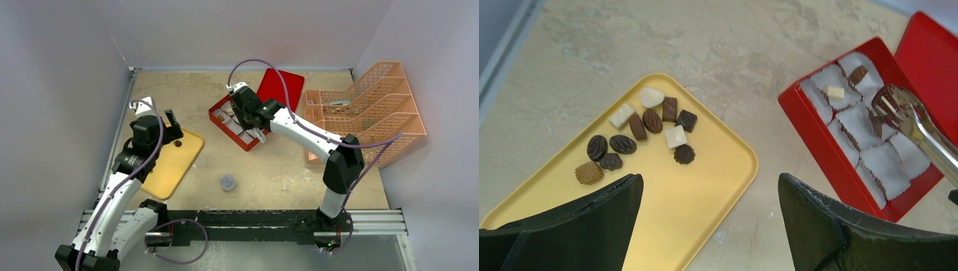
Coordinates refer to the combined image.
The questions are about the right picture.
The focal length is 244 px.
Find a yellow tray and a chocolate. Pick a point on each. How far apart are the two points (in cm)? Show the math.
Yellow tray: at (705, 192), depth ≈ 34.6 cm
Chocolate: at (643, 133), depth ≈ 32.6 cm
Gap in the image plane ≈ 11.7 cm
Depth gap = 34.6 − 32.6 = 2.0 cm
Straight-line distance = √(gap in the image plane² + depth gap²) = √(11.7² + 2.0²) = 11.9 cm
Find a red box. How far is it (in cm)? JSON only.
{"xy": [817, 141], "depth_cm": 37.2}
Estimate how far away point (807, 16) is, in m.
0.467
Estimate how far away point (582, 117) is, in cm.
33.4
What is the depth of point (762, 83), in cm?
41.0
